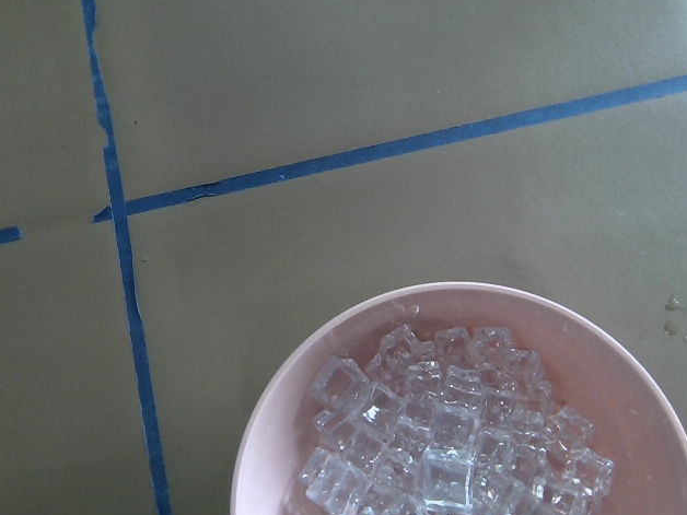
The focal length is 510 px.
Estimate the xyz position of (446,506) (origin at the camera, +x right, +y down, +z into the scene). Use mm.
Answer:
(54, 131, 265)

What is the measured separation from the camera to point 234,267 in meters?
0.337

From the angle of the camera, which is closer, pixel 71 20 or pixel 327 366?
pixel 327 366

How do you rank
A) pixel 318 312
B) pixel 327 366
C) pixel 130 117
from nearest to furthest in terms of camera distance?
1. pixel 327 366
2. pixel 318 312
3. pixel 130 117

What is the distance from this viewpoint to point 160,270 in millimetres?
340

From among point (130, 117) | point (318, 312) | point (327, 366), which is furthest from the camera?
point (130, 117)

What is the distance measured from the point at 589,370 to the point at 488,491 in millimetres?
83

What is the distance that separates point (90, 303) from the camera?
34.2 cm

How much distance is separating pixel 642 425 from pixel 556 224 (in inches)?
5.27

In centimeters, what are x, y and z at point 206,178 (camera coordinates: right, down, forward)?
(-9.3, -5.4, 34.4)

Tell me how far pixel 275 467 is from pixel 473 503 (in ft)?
0.346

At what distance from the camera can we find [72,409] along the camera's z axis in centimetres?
33.7

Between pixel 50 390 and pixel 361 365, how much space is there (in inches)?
8.45

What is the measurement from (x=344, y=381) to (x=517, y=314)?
0.332ft

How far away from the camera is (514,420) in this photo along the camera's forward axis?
0.275m

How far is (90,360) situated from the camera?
1.111 ft

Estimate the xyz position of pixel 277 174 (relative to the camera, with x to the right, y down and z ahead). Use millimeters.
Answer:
(-45, -56, 340)

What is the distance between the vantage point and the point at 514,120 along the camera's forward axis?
331 mm

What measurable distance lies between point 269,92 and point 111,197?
131 millimetres

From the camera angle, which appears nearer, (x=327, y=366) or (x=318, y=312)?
(x=327, y=366)

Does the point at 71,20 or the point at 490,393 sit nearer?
the point at 490,393

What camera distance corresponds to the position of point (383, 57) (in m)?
0.342

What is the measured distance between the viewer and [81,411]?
0.336 m
